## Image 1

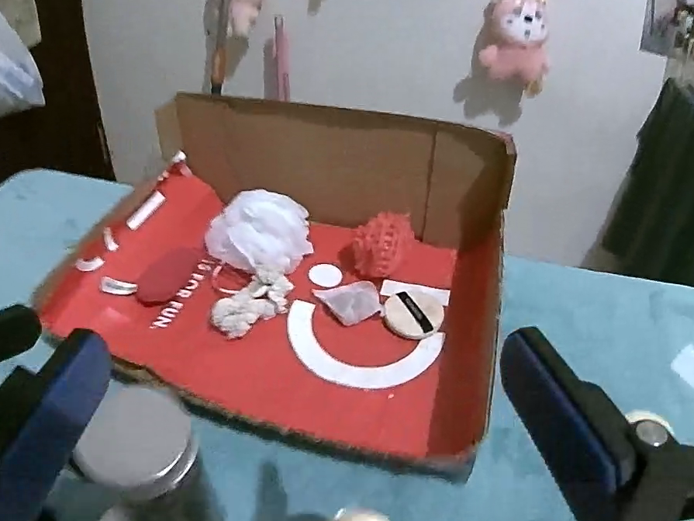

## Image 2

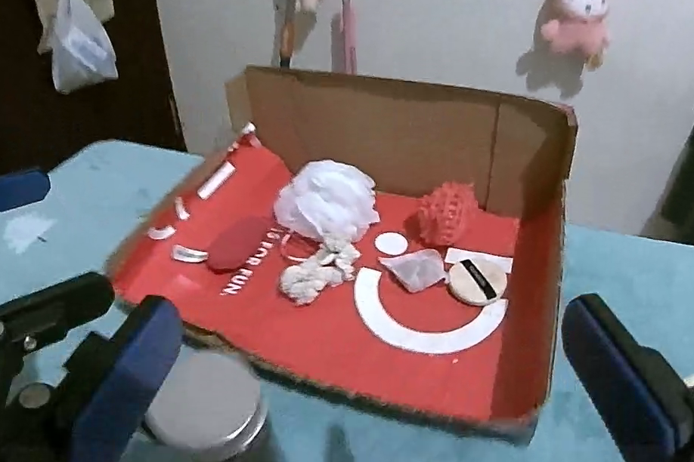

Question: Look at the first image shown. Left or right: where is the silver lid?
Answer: left

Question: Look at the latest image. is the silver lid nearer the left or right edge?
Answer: left

